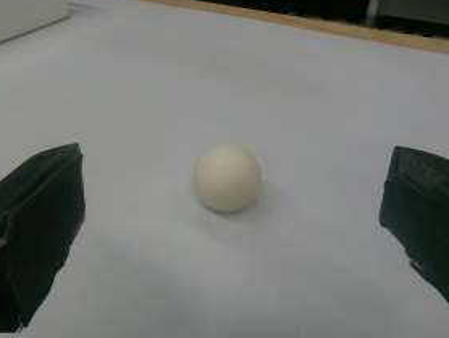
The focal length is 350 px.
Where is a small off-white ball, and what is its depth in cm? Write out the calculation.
Pixel: (226, 175)
Edge pixels: (227, 144), (227, 211)
Size in the image = 211 - 144 = 67 px
True size ≈ 3.8 cm
Distance = focal length * true size / size in the image = 350 * 3.8 / 67 = 19.9 cm
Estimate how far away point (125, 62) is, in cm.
38.8
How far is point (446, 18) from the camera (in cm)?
154.3
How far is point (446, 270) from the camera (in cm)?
7.0
